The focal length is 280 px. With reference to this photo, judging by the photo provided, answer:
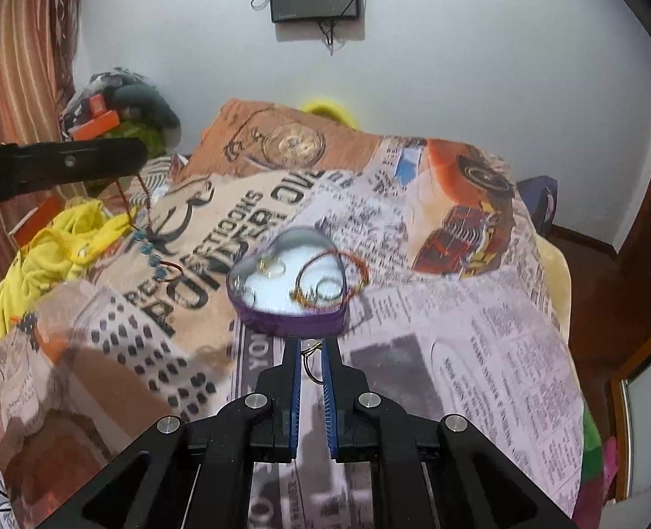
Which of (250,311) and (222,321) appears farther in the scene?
(222,321)

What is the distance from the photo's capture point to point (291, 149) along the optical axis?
538mm

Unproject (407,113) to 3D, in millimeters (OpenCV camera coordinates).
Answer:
(399, -718, 1159)

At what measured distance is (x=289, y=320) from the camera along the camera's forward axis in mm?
202

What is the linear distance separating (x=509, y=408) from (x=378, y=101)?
1.335m

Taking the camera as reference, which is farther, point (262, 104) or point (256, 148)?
point (262, 104)

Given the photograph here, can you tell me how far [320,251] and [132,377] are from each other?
0.636 ft

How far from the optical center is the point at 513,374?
6.83 inches

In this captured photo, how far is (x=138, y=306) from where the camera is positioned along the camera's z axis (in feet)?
0.667

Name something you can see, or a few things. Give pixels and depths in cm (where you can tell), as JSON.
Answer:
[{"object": "purple heart-shaped tin", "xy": [290, 320], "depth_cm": 20.2}, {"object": "red-gold bangle", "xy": [331, 279]}, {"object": "bracelet", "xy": [154, 261]}, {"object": "printed bedspread", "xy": [473, 340], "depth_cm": 20.1}, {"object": "thin gold ring", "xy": [311, 350]}]

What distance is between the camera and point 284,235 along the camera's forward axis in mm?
261

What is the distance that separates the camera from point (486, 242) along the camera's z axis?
32.9cm

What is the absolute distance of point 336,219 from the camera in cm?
30.5

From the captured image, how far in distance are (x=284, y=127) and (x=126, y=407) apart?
0.582 metres

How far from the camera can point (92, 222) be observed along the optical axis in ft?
1.627

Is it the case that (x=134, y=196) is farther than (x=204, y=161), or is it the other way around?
(x=134, y=196)

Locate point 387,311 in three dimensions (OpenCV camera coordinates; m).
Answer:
(0.053, 0.039, 0.233)

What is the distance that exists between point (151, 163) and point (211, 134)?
54.5 centimetres
